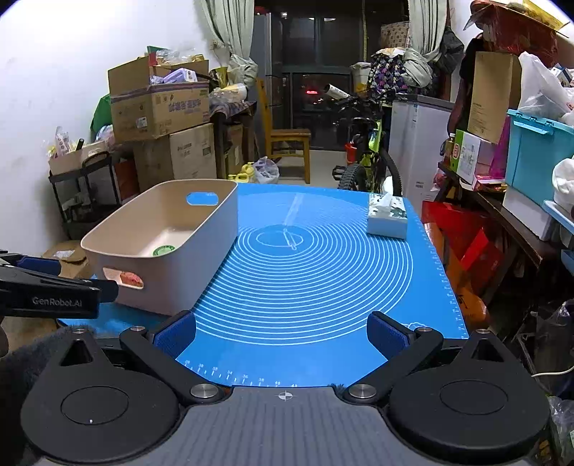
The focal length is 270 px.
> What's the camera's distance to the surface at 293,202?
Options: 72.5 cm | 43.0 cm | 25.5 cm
72.5 cm
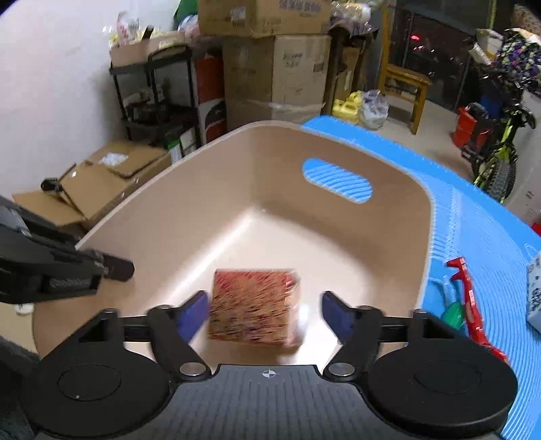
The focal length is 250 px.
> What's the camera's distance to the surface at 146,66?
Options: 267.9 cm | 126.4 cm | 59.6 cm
59.6 cm
